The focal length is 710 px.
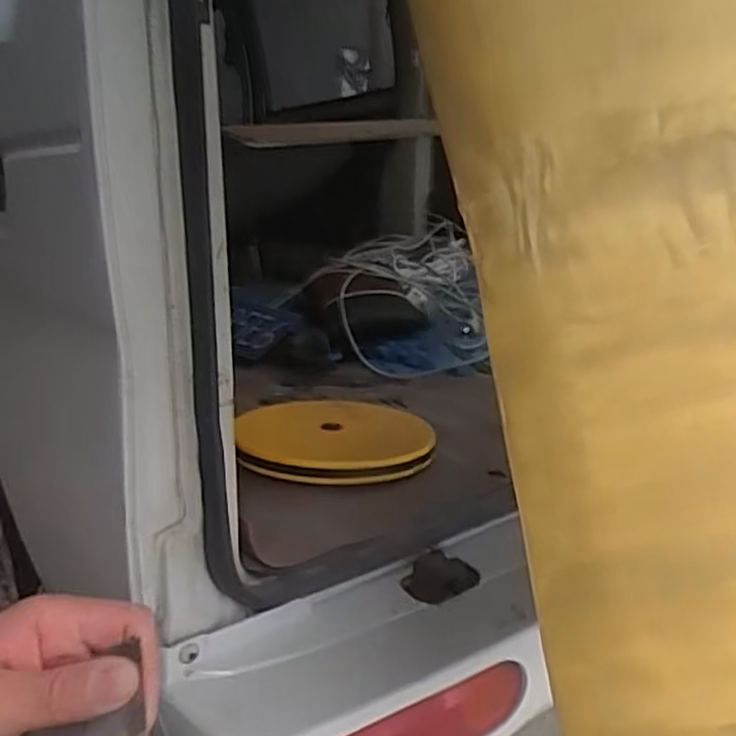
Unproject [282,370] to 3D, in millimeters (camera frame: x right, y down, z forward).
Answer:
(-159, 4, 1314)

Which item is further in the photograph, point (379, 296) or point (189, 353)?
point (379, 296)

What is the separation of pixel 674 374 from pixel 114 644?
0.775 ft

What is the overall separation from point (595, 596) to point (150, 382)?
41.8 cm

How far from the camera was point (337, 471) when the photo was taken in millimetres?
810

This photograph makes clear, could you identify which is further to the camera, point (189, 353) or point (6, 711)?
point (189, 353)

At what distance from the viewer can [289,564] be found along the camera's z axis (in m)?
0.664

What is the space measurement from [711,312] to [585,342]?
3.7 centimetres

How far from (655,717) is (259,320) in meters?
1.337

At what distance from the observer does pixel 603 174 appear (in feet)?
0.714

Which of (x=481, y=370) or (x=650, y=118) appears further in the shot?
(x=481, y=370)

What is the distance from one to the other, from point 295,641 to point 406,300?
921mm

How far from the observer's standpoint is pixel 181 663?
1.929 ft

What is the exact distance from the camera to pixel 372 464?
0.822m

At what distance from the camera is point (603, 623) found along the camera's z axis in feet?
0.727

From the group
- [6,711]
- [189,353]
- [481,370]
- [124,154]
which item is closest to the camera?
[6,711]

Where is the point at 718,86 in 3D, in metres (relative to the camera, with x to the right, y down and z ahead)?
(0.104, -0.084, 0.210)

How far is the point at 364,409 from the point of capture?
1.034 m

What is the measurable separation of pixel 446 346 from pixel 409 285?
8.66 inches

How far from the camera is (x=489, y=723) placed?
68.1 cm

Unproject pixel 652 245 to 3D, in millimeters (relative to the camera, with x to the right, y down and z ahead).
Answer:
(86, -37, 214)

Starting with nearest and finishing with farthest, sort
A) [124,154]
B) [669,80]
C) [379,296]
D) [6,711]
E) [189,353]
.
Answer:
[669,80], [6,711], [124,154], [189,353], [379,296]

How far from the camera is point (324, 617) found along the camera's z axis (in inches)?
26.78
